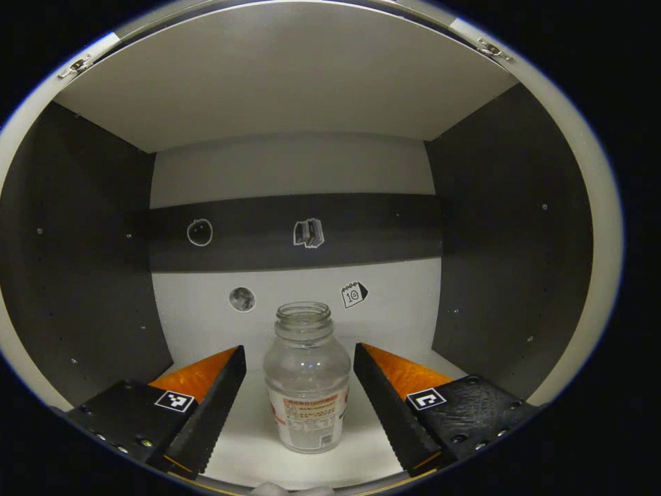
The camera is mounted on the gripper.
Which of these two is further from the camera: point (329, 238), point (344, 401)?
=> Point (329, 238).
How far away does point (417, 199) sit from the point where this was shot?
=> 31.7 cm.
dist point (344, 401) to point (329, 238)?
=> 22.3 cm.
How far from the camera would you say point (228, 207) is?
=> 26.9 cm.
Compared to point (275, 403), how much farther from the lens is point (451, 248)?
=> 19.2 cm.
i need the depth for point (301, 87)
=> 17.8 cm.
